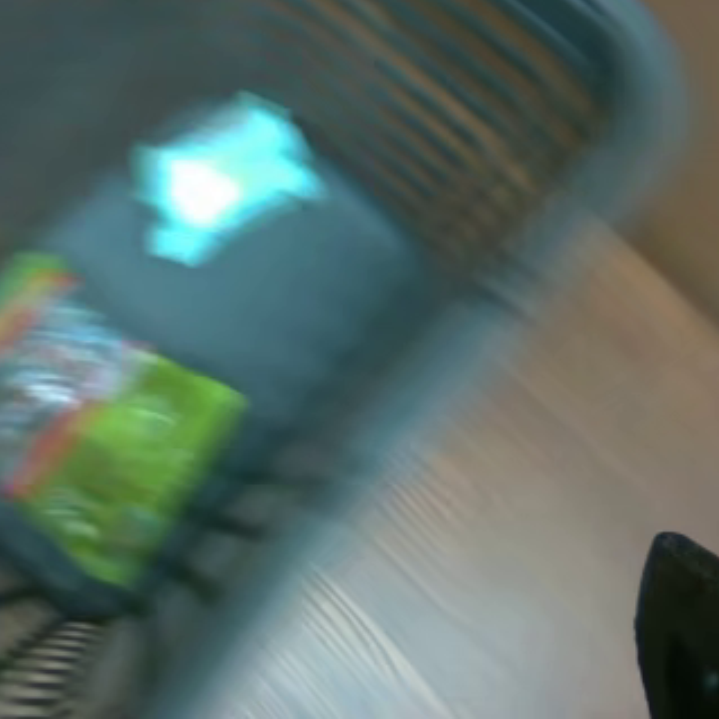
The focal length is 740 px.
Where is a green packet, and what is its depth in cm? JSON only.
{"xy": [104, 503], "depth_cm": 46.5}
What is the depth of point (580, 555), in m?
0.535
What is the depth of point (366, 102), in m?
0.489
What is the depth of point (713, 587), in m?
0.076
